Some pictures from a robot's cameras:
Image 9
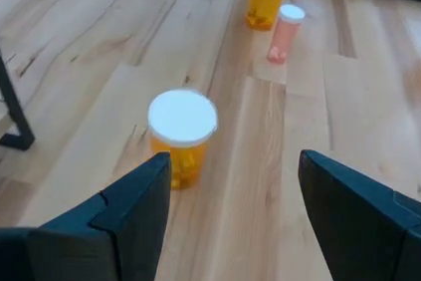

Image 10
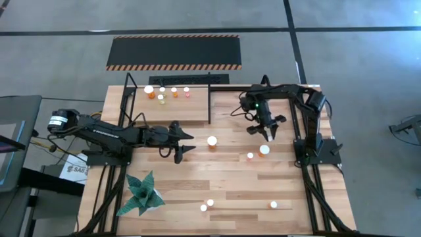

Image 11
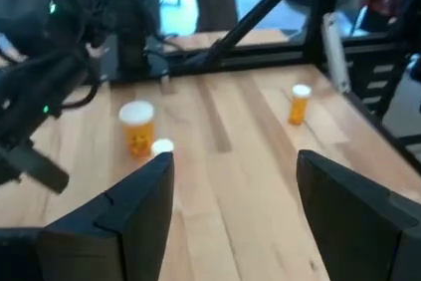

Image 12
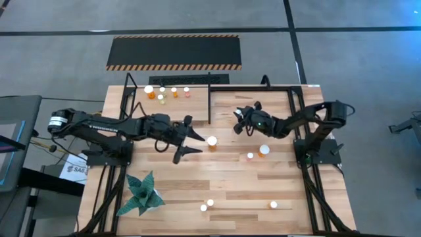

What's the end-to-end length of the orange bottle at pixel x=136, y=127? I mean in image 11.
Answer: Estimated 8.6 cm.
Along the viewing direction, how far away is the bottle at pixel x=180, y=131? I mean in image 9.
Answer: Close to 20.1 cm.
